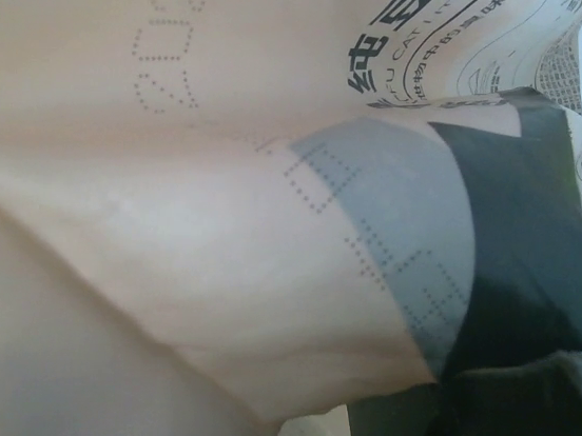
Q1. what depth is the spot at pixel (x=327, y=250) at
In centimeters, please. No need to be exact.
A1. It's roughly 5 centimetres from the lens.

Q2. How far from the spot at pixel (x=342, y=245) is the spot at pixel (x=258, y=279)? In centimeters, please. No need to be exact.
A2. The distance is about 1 centimetre.

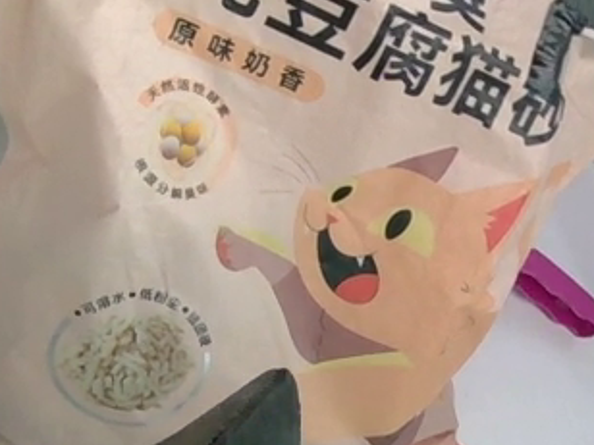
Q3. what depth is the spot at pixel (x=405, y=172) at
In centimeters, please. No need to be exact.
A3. It's roughly 30 centimetres from the lens.

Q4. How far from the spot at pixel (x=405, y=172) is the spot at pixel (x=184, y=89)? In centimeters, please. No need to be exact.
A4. The distance is about 8 centimetres.

